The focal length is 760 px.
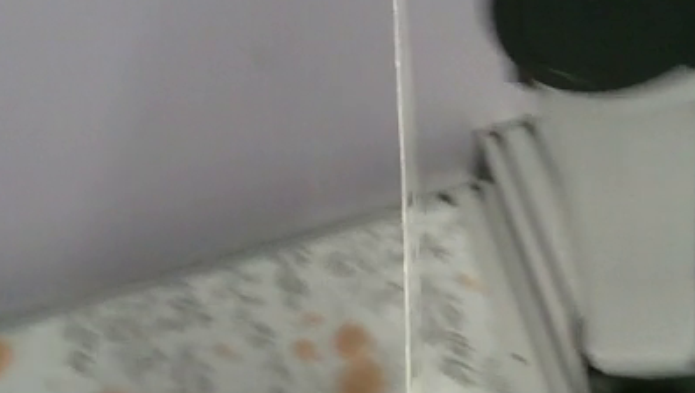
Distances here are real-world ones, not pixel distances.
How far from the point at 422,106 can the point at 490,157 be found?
0.08 metres

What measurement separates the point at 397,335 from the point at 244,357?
0.409ft

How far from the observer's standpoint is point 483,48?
2.073ft

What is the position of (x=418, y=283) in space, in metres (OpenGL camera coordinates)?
(0.058, -0.071, -0.611)

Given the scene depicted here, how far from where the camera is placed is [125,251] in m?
0.73

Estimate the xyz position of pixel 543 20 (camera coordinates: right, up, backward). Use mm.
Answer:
(53, 47, -205)

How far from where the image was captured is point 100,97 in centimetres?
60.7

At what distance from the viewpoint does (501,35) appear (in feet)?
0.69

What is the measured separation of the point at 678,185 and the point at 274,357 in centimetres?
39.8

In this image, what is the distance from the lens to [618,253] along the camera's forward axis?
12.03 inches

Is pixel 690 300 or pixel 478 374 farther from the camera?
pixel 478 374

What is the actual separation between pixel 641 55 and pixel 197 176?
0.52 metres

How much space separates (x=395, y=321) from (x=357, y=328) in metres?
0.03

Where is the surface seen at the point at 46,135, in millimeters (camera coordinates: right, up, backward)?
(-237, 47, -624)

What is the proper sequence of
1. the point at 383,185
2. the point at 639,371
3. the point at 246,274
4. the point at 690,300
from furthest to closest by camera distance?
1. the point at 383,185
2. the point at 246,274
3. the point at 639,371
4. the point at 690,300

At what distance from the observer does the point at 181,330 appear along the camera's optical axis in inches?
25.29

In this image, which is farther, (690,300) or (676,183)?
(690,300)

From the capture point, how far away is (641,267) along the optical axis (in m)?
0.31

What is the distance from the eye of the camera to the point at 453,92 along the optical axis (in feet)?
2.16

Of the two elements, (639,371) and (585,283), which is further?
(639,371)

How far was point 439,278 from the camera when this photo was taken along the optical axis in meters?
0.61

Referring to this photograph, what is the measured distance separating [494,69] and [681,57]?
0.45 metres

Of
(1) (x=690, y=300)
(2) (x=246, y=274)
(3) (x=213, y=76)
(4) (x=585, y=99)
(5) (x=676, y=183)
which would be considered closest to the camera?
(4) (x=585, y=99)
